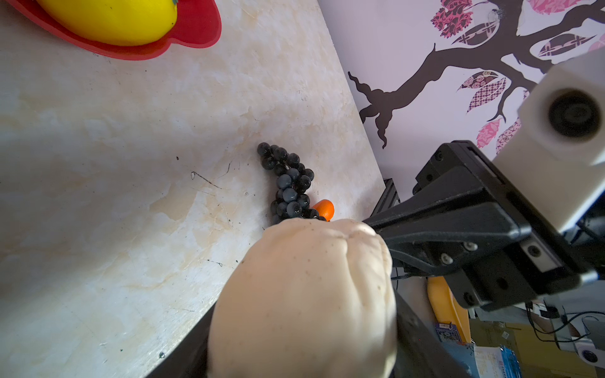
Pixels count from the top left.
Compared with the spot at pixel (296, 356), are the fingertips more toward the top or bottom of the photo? Top
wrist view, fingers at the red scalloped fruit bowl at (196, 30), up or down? Up
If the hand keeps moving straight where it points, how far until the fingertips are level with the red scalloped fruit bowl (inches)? Approx. 8 inches
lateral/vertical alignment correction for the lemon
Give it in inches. 5 inches left / 4 inches up
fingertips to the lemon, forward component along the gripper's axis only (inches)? Approx. 4 inches
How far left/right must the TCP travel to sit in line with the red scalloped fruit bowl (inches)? 4 inches left
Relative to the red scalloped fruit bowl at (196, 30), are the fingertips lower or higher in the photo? Lower
